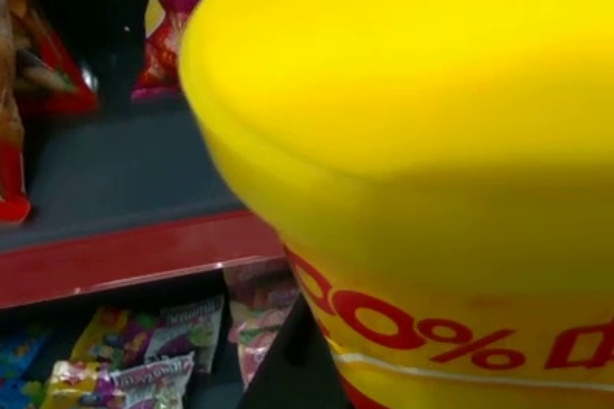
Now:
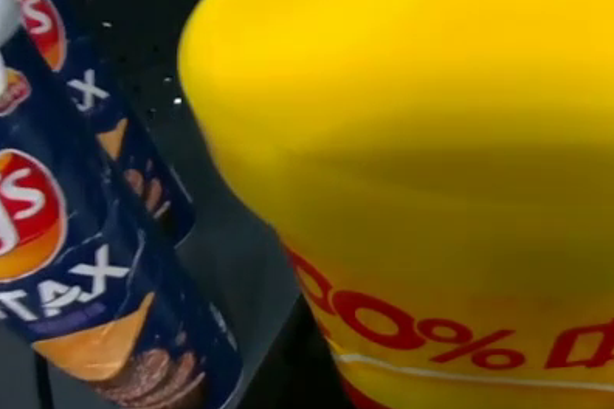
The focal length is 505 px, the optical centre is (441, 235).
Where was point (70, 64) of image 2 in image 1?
out of view
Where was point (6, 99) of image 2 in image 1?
out of view
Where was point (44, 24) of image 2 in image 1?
out of view
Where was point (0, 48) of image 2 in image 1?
out of view
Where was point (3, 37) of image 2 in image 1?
out of view
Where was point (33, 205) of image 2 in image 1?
out of view
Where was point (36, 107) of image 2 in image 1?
out of view
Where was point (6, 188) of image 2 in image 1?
out of view
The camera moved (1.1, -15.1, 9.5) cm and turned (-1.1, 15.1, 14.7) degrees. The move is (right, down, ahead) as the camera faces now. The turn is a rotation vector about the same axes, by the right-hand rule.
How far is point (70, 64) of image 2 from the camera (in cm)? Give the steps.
Same point in image 1: out of view, so can't triangulate
Estimated depth ≈ 23.6 cm
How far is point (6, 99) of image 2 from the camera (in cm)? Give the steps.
Same point in image 1: out of view, so can't triangulate
Estimated depth ≈ 12.5 cm
